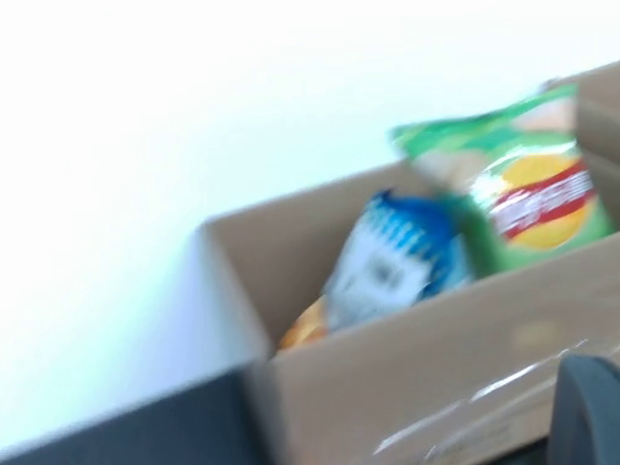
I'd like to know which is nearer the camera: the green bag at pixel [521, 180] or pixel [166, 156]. Of the green bag at pixel [521, 180] and pixel [166, 156], the camera is closer to the green bag at pixel [521, 180].
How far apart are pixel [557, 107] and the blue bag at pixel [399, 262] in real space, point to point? The real-world distance between pixel [557, 107] and the blue bag at pixel [399, 262] is approximately 6.0 in.
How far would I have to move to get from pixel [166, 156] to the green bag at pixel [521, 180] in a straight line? Pixel [166, 156] and the green bag at pixel [521, 180] are 10.7 in apart.
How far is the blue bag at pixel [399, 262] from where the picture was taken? Measured from the camera, the blue bag at pixel [399, 262] is 19.7 in away.
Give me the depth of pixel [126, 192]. The picture puts pixel [126, 192] at a depth of 23.0 in.
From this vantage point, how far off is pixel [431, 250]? In this image, the depth of pixel [431, 250] is roughly 19.5 in.
